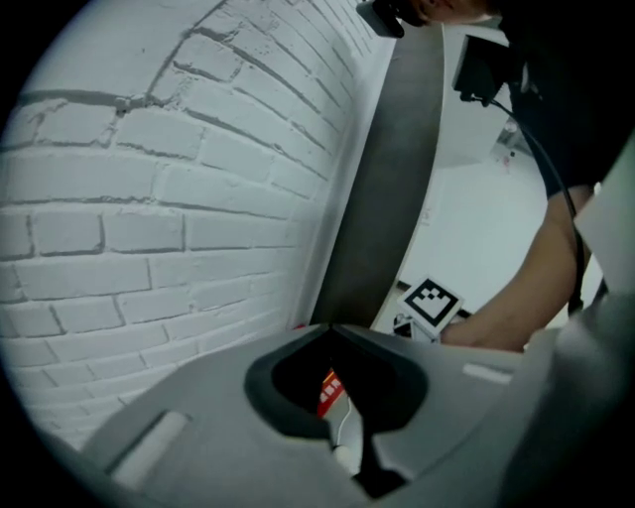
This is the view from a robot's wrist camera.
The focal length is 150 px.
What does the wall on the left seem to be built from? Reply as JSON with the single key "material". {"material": "brick"}
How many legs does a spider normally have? Eight
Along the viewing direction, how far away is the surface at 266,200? about 267 mm
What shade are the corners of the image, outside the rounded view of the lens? Black
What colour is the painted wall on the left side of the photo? White
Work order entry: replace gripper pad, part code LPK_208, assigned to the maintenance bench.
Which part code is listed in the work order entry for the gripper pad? LPK_208
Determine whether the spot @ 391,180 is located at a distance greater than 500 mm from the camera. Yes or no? no
